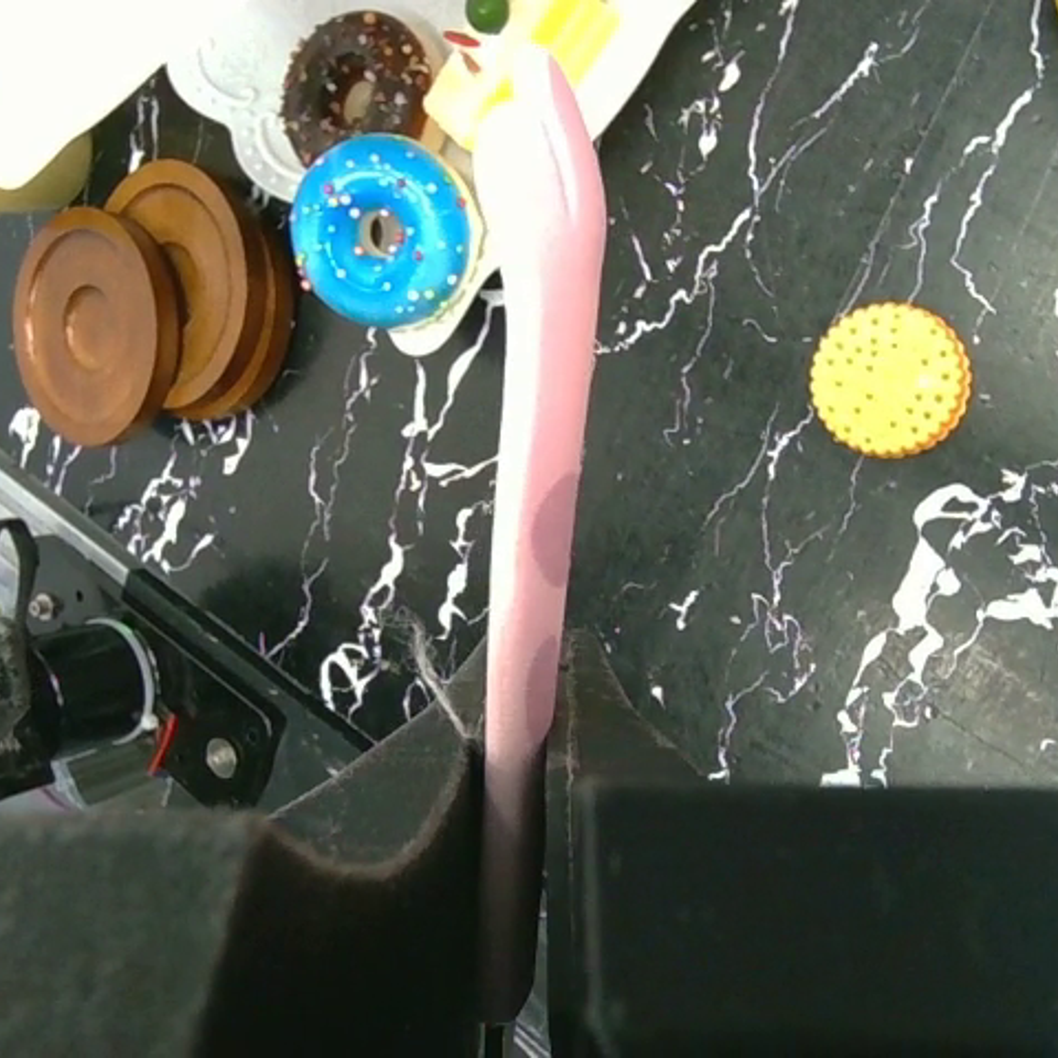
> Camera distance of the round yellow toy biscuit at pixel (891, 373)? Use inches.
11.7in
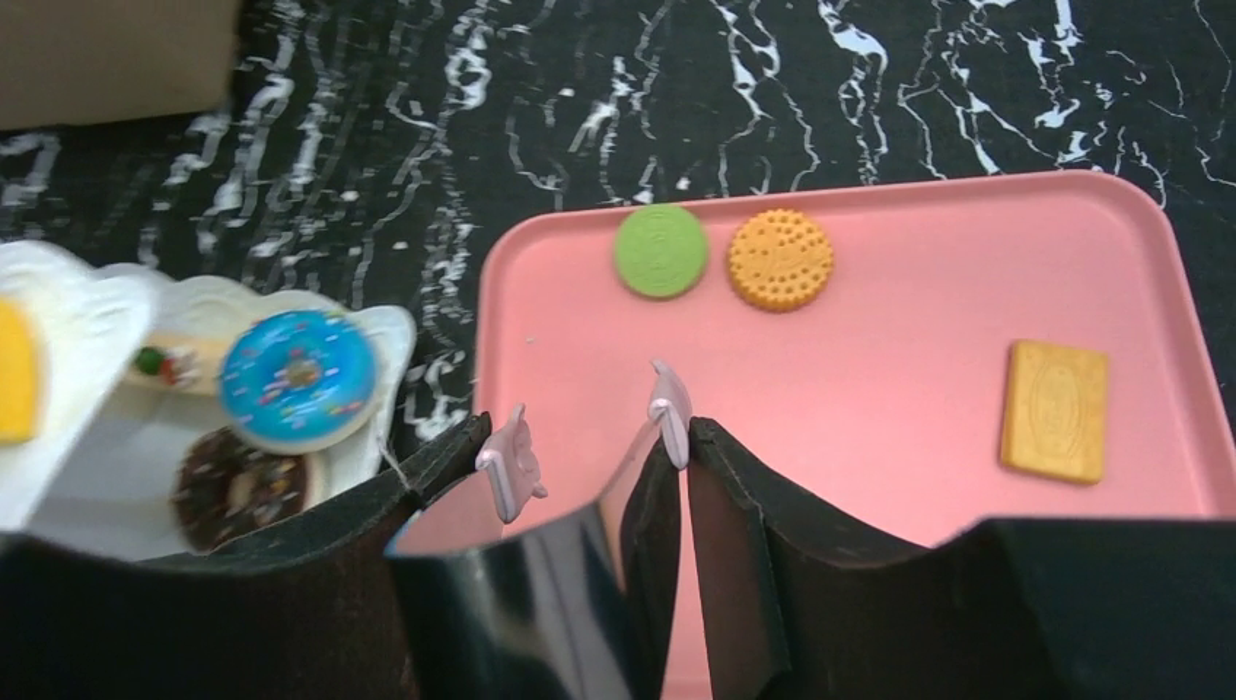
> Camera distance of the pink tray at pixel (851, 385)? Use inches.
11.0in
